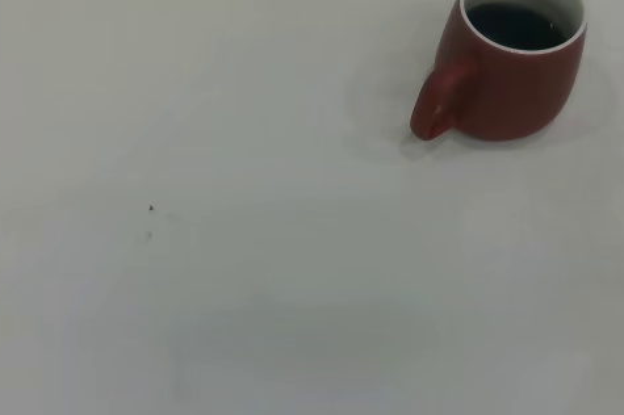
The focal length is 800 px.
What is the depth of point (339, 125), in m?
0.586
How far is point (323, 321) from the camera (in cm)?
51.9
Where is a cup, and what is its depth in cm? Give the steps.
Location: (512, 63)
Endpoints: (435, 59), (579, 59)
Size in the image = 579 - 435 = 144 px
True size ≈ 9.1 cm
Depth = focal length · true size / size in the image = 800 · 9.1 / 144 = 50.6 cm
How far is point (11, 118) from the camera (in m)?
0.597
